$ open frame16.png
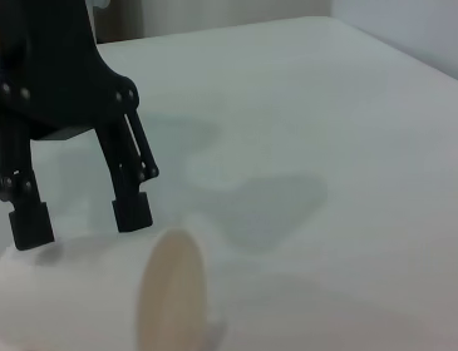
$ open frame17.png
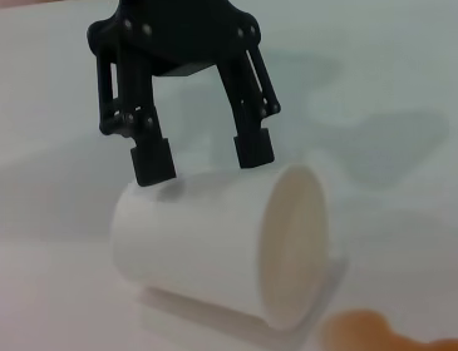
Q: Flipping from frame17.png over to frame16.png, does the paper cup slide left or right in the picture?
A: left
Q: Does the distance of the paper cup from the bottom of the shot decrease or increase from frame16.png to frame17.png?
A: increase
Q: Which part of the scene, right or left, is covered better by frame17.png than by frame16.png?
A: left
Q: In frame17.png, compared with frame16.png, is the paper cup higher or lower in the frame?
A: higher
